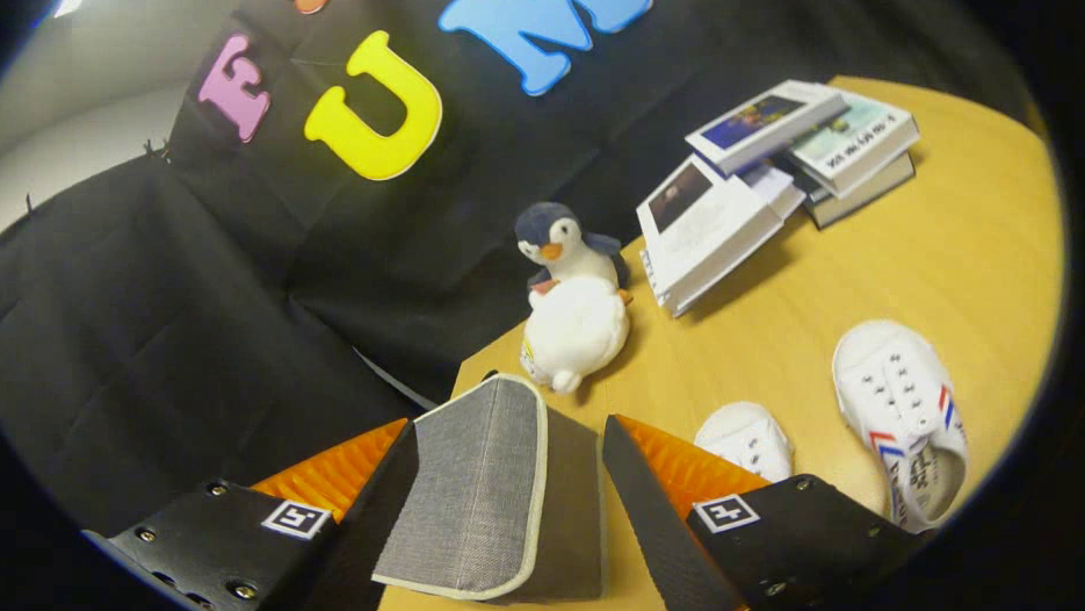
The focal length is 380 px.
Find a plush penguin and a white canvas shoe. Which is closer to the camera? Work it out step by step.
Plush penguin: at (573, 252), depth ≈ 58.3 cm
White canvas shoe: at (738, 436), depth ≈ 22.6 cm
Compare the depths: 22.6 < 58.3
Closer to the camera: white canvas shoe
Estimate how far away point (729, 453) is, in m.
0.221
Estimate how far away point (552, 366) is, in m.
0.498
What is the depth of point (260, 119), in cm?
76.4
